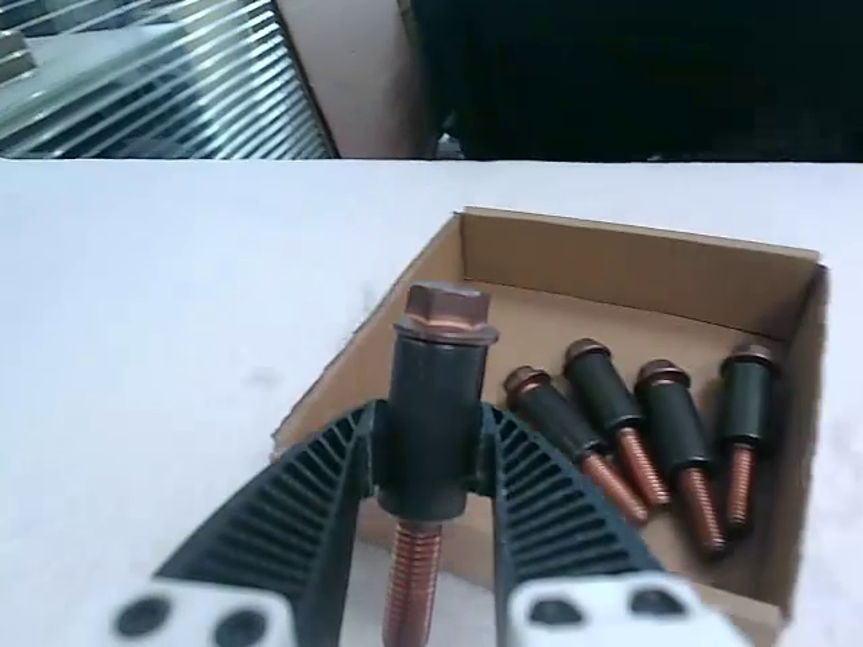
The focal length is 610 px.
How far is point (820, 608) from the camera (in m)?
0.176
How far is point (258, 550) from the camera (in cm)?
8.7
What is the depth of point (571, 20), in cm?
49.9
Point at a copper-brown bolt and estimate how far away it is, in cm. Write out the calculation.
Location: (531, 394)
Opposite edges: (511, 373), (646, 508)
Span in the image = √((646 − 511)² + (508 − 373)²) = 191 px
Real span ≈ 7.0 cm
Distance = focal length × real span ÷ span in the image = 610 × 7.0 ÷ 191 = 22.4 cm
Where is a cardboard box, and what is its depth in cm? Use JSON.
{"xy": [678, 297], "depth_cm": 26.4}
